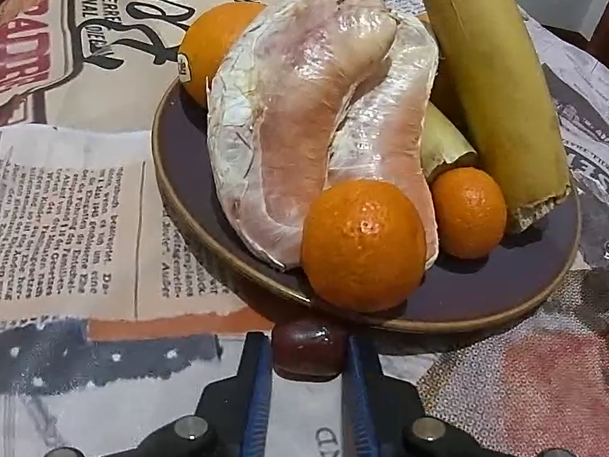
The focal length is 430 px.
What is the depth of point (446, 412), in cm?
11.9
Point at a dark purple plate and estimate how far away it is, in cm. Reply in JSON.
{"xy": [494, 290], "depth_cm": 14.2}
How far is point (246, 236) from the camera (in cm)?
12.9
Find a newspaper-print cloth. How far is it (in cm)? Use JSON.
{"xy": [29, 220], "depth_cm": 13.6}
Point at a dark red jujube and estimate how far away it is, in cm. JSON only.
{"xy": [309, 349], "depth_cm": 11.7}
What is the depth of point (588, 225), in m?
0.179
